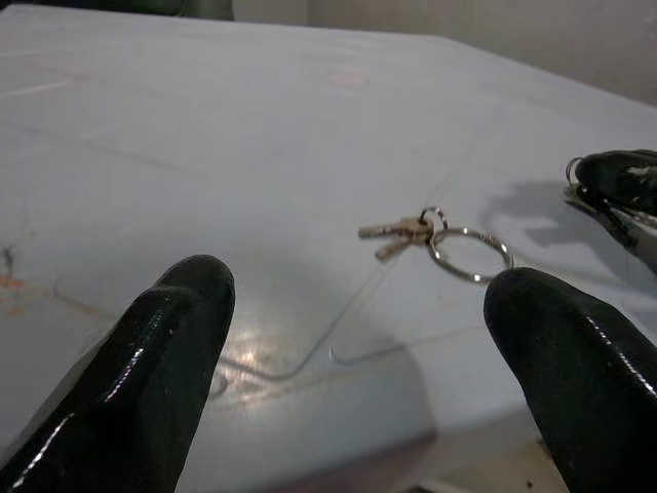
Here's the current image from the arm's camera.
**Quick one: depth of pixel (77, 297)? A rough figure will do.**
around 162 millimetres

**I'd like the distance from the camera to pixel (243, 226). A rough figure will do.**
around 213 millimetres

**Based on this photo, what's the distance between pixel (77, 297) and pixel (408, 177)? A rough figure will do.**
around 205 millimetres

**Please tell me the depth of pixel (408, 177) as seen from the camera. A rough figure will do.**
around 283 millimetres

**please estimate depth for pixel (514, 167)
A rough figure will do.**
around 318 millimetres

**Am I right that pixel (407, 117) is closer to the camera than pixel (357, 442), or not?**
no

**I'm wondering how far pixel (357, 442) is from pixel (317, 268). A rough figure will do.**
around 83 millimetres

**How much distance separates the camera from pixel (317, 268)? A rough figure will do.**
around 192 millimetres

